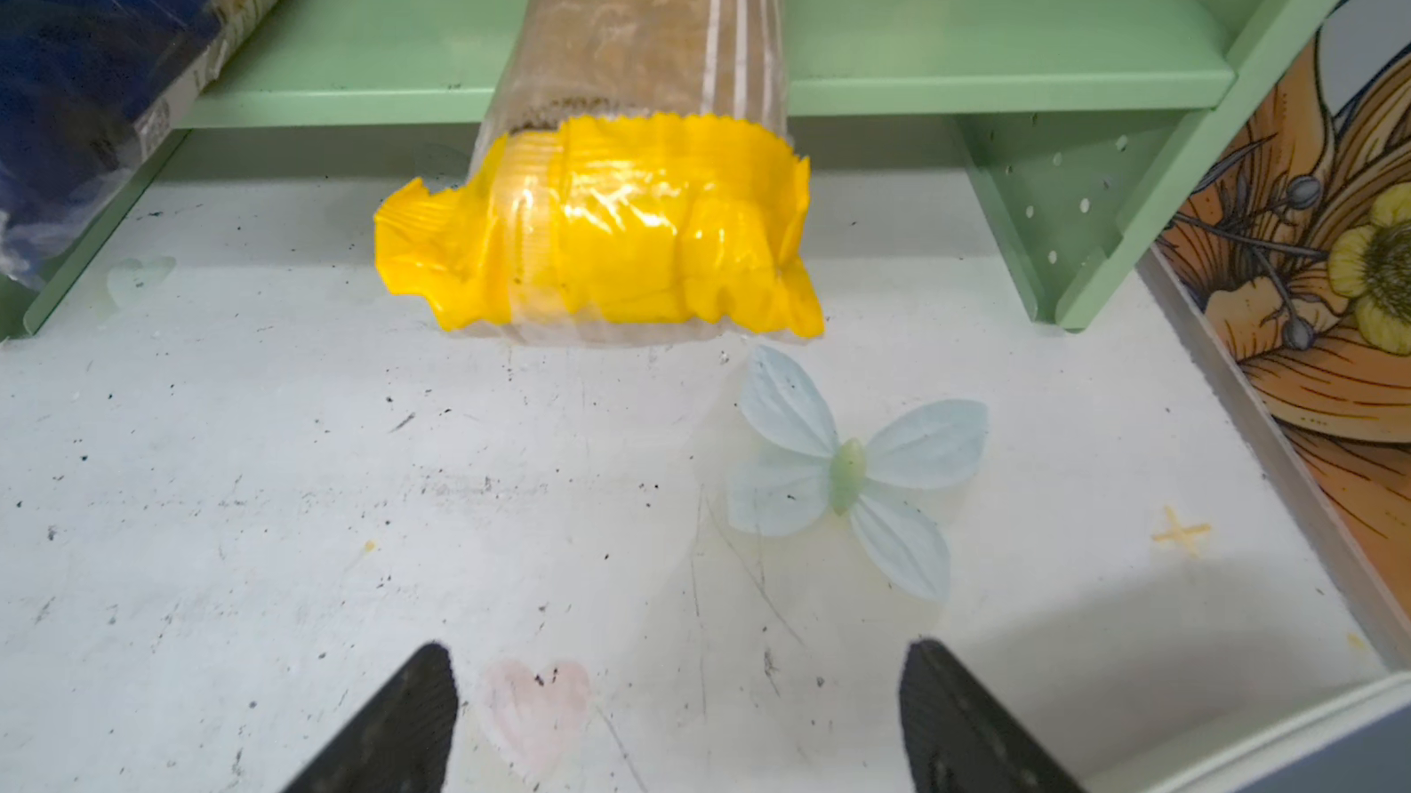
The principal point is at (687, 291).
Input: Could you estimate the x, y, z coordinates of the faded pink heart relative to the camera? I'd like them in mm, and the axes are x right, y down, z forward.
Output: (-47, 113, 196)
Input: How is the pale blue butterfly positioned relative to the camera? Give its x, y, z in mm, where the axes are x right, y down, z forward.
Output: (68, 52, 240)
